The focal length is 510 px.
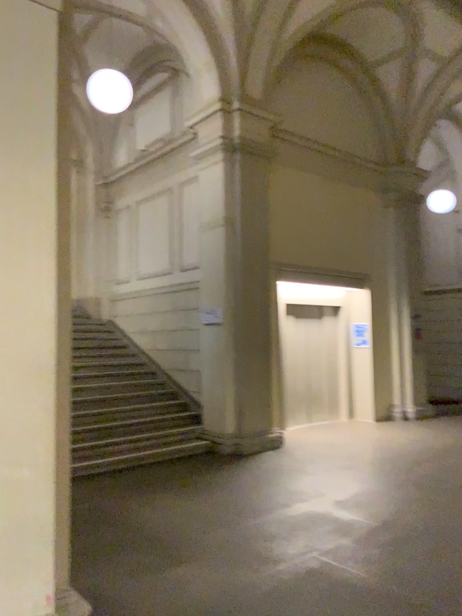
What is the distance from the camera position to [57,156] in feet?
8.02

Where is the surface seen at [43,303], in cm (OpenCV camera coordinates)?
(-87, -1, 236)

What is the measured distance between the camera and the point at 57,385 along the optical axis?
2.37m

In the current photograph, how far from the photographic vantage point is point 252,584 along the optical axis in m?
3.09

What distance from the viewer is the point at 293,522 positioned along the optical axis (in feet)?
13.5

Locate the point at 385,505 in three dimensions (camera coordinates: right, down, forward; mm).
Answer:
(1351, 1758, 4508)

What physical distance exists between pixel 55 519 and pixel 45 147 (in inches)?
68.5

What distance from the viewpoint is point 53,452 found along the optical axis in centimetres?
233

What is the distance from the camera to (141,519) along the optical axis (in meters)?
4.19

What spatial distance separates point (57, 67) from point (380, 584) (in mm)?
3403

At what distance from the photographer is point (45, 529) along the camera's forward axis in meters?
2.32

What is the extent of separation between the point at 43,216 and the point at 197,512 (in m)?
2.99

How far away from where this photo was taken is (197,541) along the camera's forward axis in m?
3.76

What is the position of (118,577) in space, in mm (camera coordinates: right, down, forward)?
(-716, 1702, 3203)

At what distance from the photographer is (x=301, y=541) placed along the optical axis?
3.76 m
